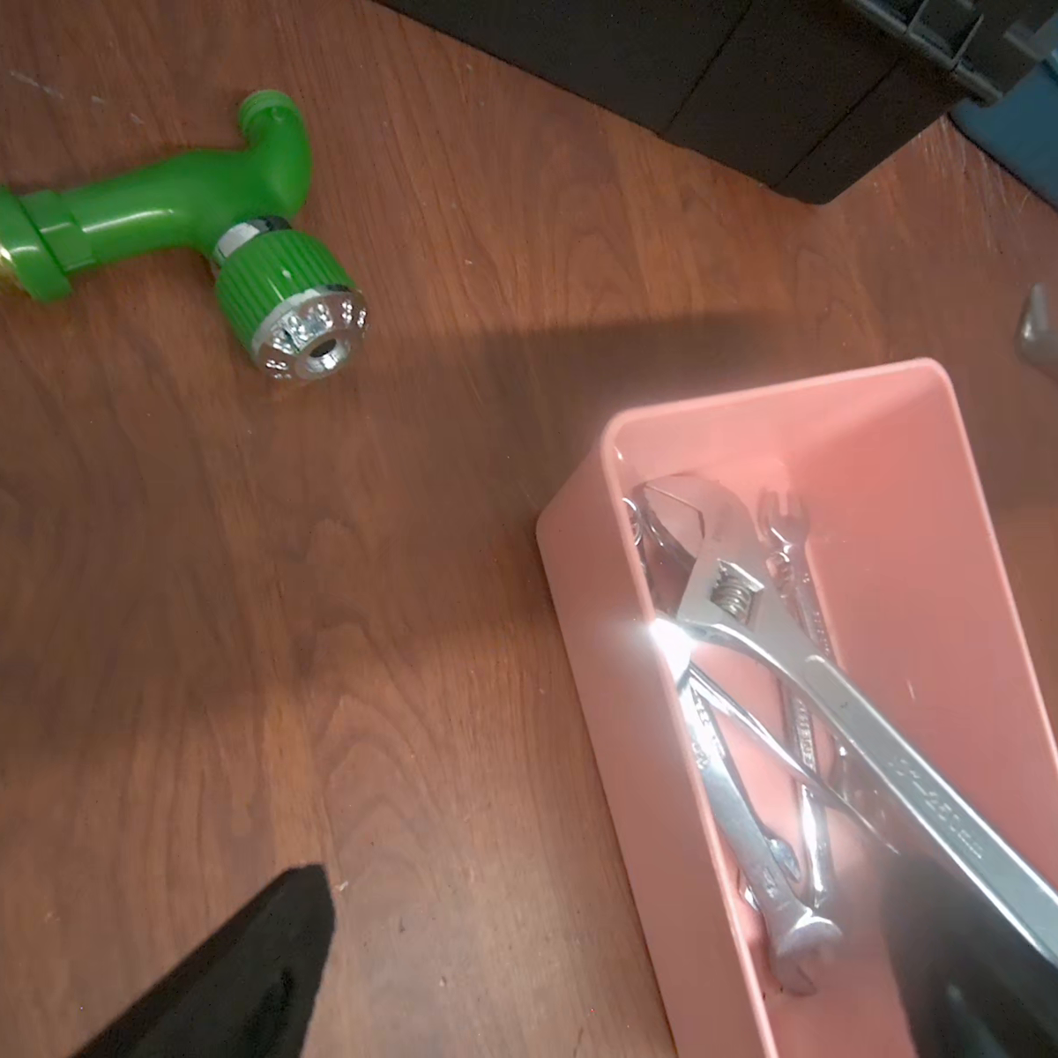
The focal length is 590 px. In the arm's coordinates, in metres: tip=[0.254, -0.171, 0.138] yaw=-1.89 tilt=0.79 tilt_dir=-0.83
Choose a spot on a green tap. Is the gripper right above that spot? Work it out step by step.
Green tap: pixel (211, 200)
Spot straight below the gripper: (454, 758)
Error right in the image ≈ -0.086 m
Error up in the image ≈ 0.158 m
Image right, in the arm's axes = (cos(yaw), sin(yaw)) = (cos(-1.89), sin(-1.89)) = (-0.314, -0.949)
Image up, in the arm's axes = (-sin(yaw), cos(yaw)) = (0.949, -0.314)
Move = error right × image right + error up × image up = -0.086 × (-0.314, -0.949) + 0.158 × (0.949, -0.314) = (0.177, 0.032) m
Goal = tip + move = (0.254, -0.171) + (0.177, 0.032) = (0.431, -0.139) m
Length of the move = √(0.177² + 0.032²) = 0.180 m
Lined up (within 0.02 m)? 0.180 ≥ 0.02, so no
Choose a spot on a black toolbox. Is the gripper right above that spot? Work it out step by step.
Black toolbox: pixel (787, 85)
Spot straight below the gripper: (454, 758)
Error right in the image ≈ 0.115 m
Error up in the image ≈ 0.258 m
Image right, in the arm's axes = (cos(yaw), sin(yaw)) = (cos(-1.89), sin(-1.89)) = (-0.314, -0.949)
Image up, in the arm's axes = (-sin(yaw), cos(yaw)) = (0.949, -0.314)
Move = error right × image right + error up × image up = 0.115 × (-0.314, -0.949) + 0.258 × (0.949, -0.314) = (0.209, -0.190) m
Goal = tip + move = (0.254, -0.171) + (0.209, -0.190) = (0.463, -0.361) m
Length of the move = √(0.209² + (-0.190)²) = 0.282 m
Lined up (within 0.02 m)? 0.282 ≥ 0.02, so no
